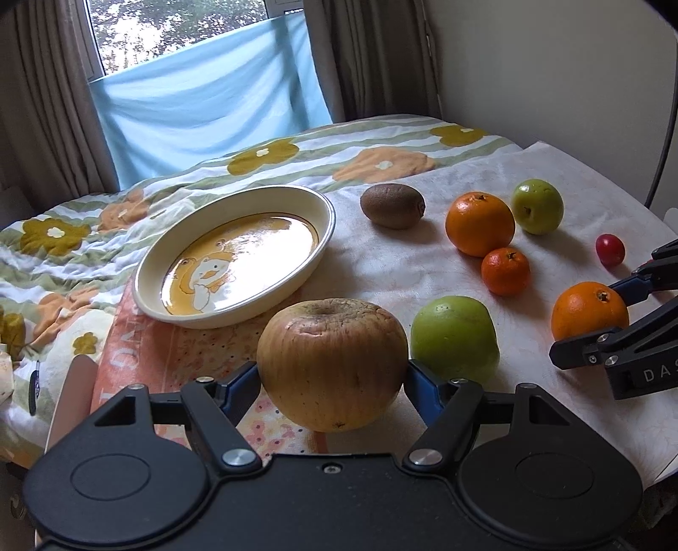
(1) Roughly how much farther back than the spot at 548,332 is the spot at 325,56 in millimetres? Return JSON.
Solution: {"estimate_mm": 944}
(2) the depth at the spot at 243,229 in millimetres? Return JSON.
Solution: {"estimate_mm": 333}
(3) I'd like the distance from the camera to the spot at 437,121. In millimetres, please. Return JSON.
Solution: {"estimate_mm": 1117}
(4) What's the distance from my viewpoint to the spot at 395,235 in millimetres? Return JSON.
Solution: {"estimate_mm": 286}
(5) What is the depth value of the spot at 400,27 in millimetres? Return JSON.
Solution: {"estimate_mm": 1054}
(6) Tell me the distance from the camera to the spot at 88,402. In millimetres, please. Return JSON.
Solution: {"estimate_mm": 187}
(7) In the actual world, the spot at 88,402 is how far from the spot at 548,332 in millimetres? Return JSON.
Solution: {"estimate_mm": 351}
